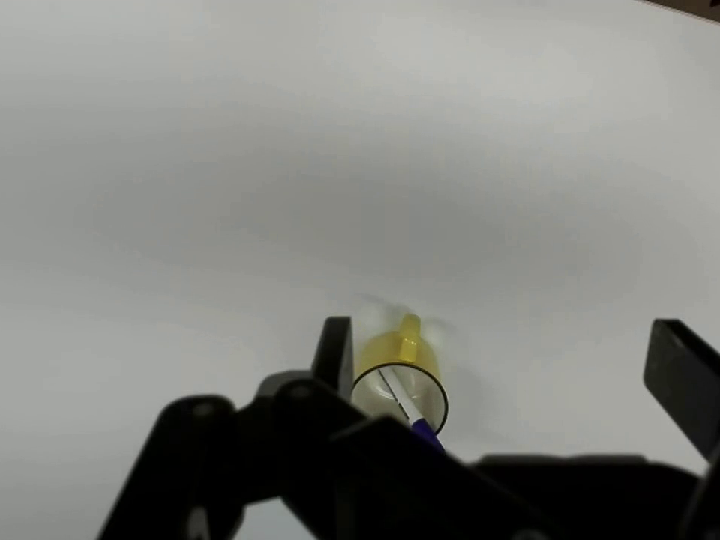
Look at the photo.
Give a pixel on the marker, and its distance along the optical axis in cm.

(404, 398), 55.1cm

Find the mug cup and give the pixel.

(381, 352)

